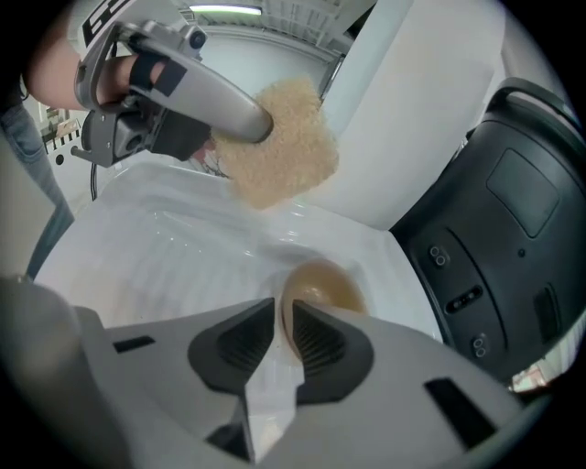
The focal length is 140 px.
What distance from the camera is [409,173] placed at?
0.644ft

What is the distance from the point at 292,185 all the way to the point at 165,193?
220 mm

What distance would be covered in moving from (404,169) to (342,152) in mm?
128

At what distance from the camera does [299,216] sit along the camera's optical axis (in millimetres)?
202

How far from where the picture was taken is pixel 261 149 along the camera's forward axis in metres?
0.088

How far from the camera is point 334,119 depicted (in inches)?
6.81

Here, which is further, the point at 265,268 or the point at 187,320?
the point at 265,268

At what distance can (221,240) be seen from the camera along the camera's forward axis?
16.9 cm

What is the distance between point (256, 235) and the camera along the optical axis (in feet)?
0.573

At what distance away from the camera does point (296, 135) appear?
83 millimetres

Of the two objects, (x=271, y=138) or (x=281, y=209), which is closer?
(x=271, y=138)

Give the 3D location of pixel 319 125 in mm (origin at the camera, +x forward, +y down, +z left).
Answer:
(80, -74, -21)

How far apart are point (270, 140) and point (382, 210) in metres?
0.276

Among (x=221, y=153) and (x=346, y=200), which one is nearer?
(x=221, y=153)

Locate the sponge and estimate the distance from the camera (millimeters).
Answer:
[279,142], 85 millimeters

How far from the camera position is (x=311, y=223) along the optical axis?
20.4cm

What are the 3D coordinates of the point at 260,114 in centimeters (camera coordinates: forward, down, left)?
(7.0, -7.5, 1.7)

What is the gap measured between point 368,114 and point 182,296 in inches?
12.77
